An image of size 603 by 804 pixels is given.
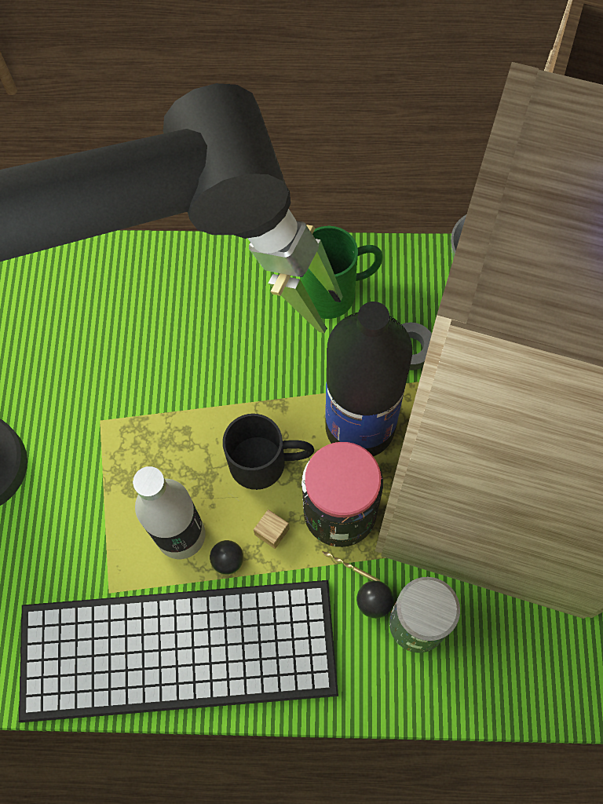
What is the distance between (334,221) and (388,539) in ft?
4.54

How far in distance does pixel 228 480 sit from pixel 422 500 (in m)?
0.36

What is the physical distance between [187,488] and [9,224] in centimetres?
50.0

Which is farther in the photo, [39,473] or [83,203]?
[39,473]

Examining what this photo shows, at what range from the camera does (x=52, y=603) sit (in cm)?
110.4

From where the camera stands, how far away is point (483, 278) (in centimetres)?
54.5

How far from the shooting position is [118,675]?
42.13 inches

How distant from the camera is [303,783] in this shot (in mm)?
1844

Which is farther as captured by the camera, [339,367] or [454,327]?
[339,367]

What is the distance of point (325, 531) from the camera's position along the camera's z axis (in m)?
1.07

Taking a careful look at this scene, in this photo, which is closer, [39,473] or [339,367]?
[339,367]

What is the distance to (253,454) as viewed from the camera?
1174mm

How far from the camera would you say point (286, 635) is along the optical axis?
3.552ft

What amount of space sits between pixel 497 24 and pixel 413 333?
1.61 m

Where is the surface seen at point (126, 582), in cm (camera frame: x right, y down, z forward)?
(-20.8, 21.4, 112.4)

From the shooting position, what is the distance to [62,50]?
8.169ft

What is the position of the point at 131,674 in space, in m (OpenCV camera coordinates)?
(-0.192, 0.308, 1.070)
